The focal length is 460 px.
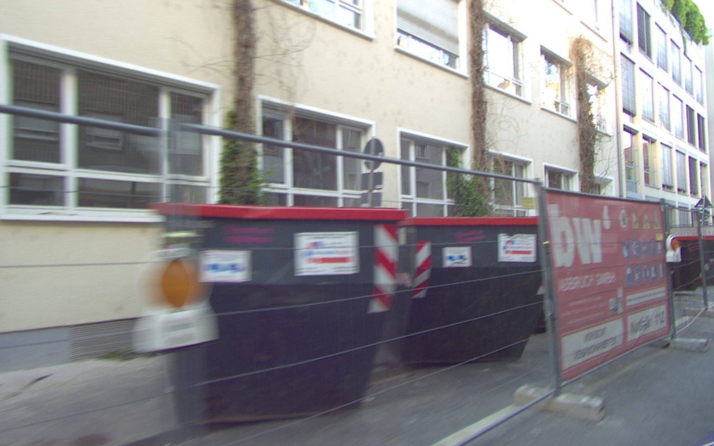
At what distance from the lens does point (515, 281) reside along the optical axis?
5437 millimetres

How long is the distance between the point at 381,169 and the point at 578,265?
5.69 metres

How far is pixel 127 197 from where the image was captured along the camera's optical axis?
10.7 meters

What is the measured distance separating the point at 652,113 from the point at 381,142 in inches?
854

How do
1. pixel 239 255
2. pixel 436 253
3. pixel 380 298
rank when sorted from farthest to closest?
pixel 380 298, pixel 436 253, pixel 239 255

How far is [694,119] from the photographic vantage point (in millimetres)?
31564

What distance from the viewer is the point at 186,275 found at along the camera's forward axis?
10.3 feet

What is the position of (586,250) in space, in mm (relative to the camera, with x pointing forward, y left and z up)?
(4910, -2340, -272)

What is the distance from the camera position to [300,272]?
130 inches

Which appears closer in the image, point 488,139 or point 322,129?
point 322,129

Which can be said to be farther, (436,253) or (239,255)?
(436,253)

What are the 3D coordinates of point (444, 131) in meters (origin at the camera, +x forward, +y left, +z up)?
(11.65, -2.16, 2.19)

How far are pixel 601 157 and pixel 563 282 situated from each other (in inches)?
661

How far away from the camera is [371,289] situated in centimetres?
758

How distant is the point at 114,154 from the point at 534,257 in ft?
34.2

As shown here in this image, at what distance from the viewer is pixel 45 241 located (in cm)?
551

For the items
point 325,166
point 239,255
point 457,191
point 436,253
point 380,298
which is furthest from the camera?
point 457,191

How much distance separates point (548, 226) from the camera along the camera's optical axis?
427cm

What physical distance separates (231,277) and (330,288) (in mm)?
5476

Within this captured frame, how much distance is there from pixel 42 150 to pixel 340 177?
725 cm

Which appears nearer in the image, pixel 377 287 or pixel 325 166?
pixel 377 287

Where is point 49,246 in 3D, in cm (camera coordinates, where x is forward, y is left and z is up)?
(553, 386, -28)

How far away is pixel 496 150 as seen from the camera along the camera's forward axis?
514 inches
